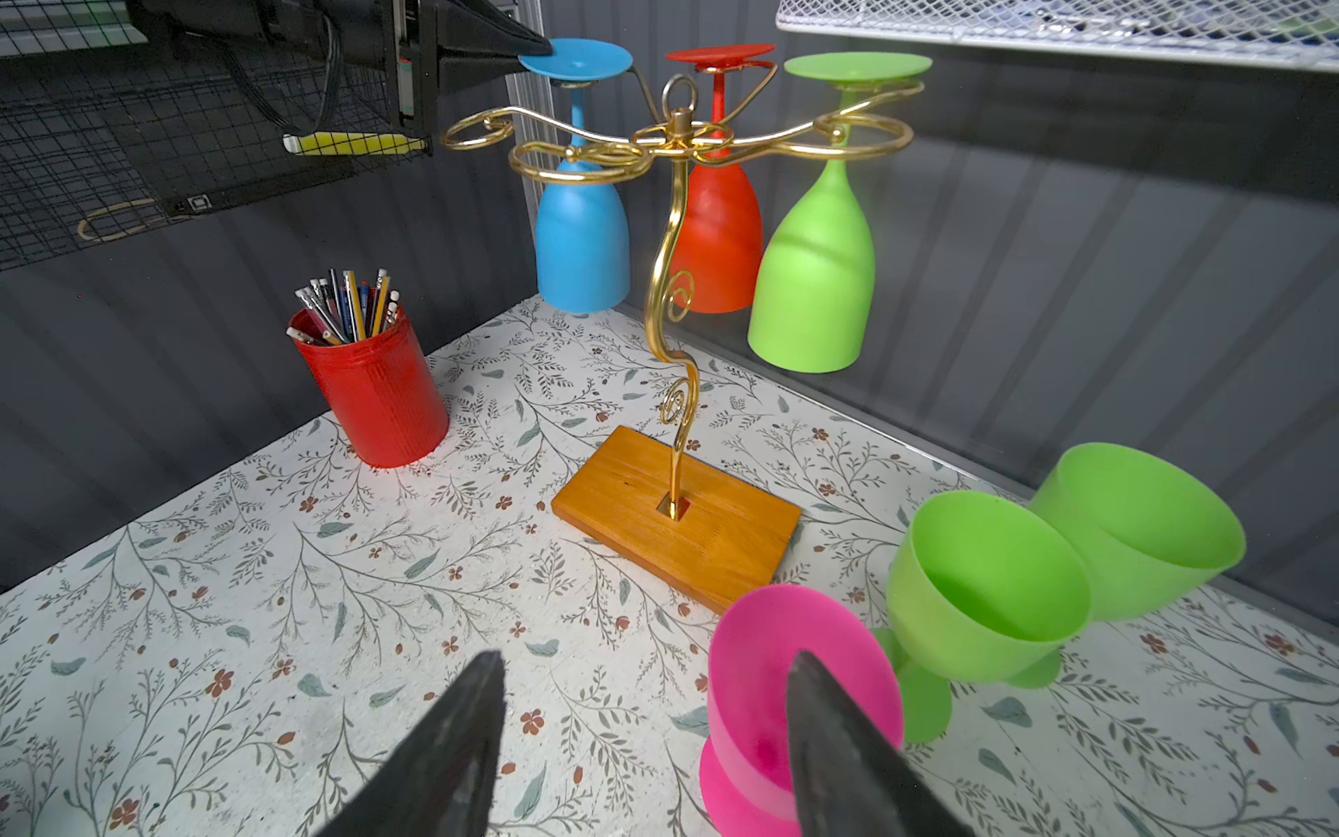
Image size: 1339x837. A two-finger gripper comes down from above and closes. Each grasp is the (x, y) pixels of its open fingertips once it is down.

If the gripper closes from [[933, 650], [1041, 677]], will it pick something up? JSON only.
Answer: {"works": false, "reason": "too_narrow"}

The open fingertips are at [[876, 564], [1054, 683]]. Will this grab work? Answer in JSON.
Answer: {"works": true}

